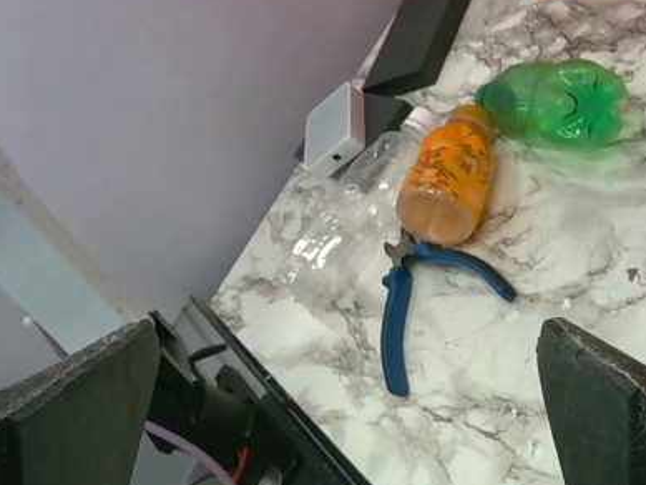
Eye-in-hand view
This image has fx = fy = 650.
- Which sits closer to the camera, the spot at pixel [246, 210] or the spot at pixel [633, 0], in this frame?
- That's the spot at pixel [633, 0].
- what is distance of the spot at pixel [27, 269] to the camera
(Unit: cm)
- The depth is 45.8 centimeters.
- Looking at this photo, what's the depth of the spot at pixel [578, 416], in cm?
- The camera is 11.7 centimeters from the spot at pixel [578, 416].
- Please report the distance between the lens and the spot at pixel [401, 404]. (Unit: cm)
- Approximately 47.8 centimeters.
